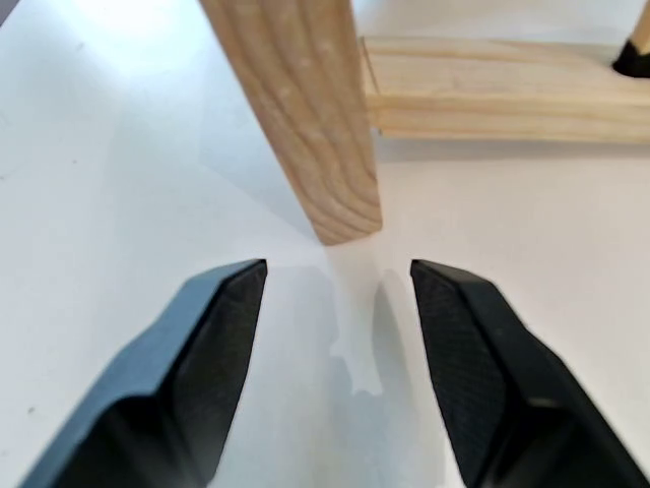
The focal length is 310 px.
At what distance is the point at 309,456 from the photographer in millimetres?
86

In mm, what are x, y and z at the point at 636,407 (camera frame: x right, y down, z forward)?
(91, 45, 90)

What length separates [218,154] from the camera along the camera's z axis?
0.469ft

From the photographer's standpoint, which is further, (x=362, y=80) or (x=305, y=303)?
(x=305, y=303)

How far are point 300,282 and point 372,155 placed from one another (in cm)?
5.0

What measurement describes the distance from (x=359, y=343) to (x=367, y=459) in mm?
32

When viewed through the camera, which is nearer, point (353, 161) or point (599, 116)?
point (353, 161)

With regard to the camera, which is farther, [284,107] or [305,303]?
[305,303]

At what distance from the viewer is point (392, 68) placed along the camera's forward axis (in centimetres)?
11.8

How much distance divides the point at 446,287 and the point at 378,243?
0.044 m

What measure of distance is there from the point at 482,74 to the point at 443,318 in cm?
10.0

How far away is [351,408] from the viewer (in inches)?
3.59

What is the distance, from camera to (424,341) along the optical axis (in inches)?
3.77

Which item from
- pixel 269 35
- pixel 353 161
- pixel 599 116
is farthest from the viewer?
pixel 599 116

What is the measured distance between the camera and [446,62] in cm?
12.3

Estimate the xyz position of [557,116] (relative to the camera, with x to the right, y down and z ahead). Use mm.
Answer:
(87, -55, 119)

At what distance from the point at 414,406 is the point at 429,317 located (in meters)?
0.026

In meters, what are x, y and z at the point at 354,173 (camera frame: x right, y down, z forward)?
(0.007, -0.026, 0.095)

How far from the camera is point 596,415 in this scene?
0.173ft

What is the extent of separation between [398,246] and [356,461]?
0.230 ft

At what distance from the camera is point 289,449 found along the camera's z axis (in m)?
0.087

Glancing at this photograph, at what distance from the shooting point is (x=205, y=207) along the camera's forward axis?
5.06 inches

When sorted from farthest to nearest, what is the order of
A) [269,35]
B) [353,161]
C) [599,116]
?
1. [599,116]
2. [353,161]
3. [269,35]
